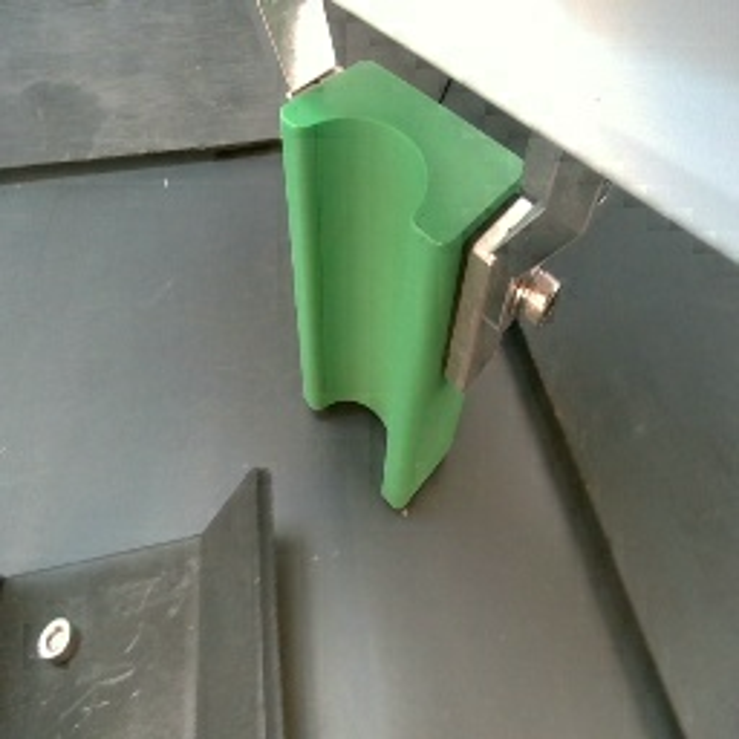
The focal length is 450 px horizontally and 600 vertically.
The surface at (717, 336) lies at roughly 157 mm from the camera.
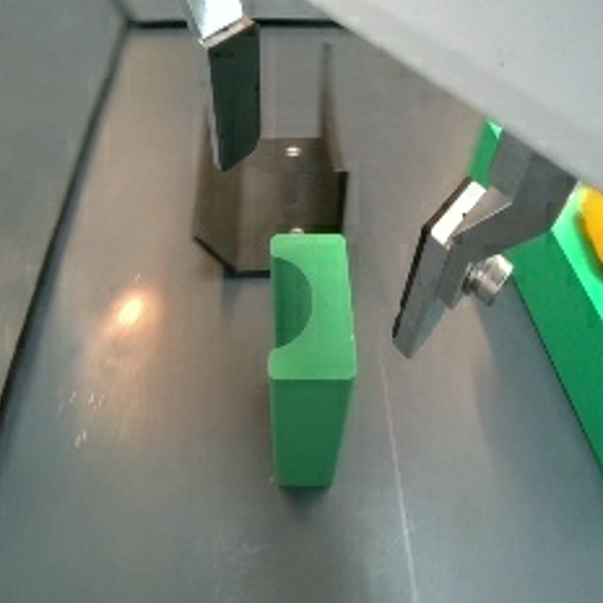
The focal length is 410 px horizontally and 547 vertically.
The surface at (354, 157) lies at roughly 379 mm from the camera.
